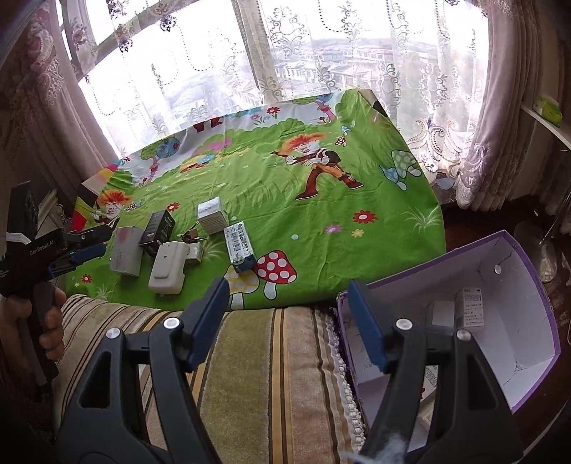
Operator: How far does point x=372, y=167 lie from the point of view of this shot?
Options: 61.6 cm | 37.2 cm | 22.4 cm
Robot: 37.2 cm
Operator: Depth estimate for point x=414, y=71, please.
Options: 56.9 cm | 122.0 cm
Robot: 56.9 cm
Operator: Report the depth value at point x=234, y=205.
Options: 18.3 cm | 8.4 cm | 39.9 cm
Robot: 39.9 cm
